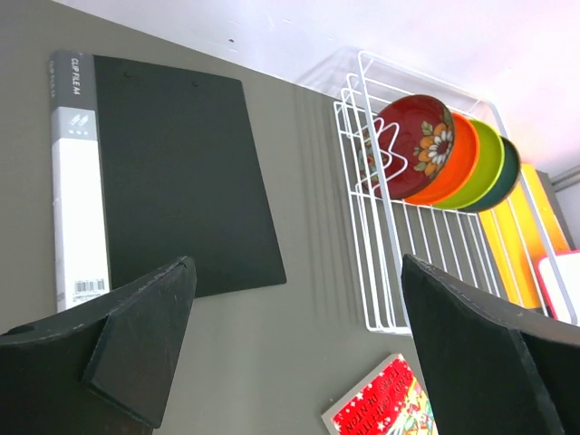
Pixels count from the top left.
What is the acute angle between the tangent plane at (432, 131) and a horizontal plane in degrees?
72°
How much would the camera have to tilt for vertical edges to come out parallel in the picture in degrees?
55°
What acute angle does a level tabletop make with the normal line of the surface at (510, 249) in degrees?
87°
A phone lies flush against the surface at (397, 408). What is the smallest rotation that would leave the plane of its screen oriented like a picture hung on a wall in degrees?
89°
